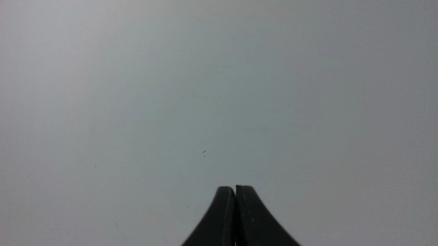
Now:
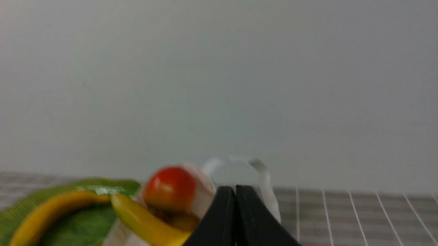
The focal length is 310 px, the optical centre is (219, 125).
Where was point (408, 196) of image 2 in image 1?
out of view
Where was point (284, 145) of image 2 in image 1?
out of view
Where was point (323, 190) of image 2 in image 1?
out of view
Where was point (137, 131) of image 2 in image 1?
out of view
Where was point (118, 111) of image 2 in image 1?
out of view
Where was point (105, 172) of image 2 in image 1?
out of view
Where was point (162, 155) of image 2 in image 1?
out of view
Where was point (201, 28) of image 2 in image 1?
hidden
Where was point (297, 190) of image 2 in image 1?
out of view
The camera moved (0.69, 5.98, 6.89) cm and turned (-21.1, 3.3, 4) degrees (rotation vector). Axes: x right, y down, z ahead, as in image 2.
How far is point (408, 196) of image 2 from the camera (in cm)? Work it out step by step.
In image 1: out of view, so can't triangulate
Depth by eye ≈ 53.2 cm
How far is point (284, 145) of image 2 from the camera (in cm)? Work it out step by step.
In image 1: out of view, so can't triangulate
Depth by eye ≈ 52.1 cm
